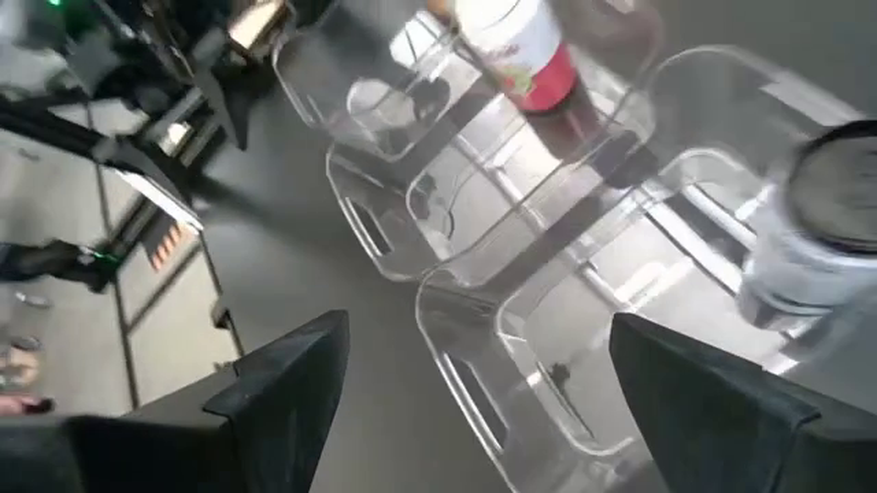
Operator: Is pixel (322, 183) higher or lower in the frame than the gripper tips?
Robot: higher
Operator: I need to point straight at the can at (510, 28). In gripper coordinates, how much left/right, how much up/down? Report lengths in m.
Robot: 0.04 m right; 0.09 m up
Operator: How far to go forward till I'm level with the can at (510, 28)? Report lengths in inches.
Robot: 10 in
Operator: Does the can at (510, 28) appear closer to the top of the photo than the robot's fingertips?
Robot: yes
